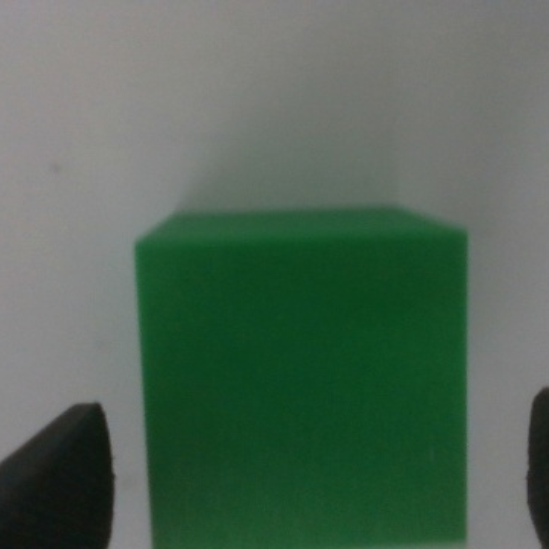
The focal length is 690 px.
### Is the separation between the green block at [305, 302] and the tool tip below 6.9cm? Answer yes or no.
yes

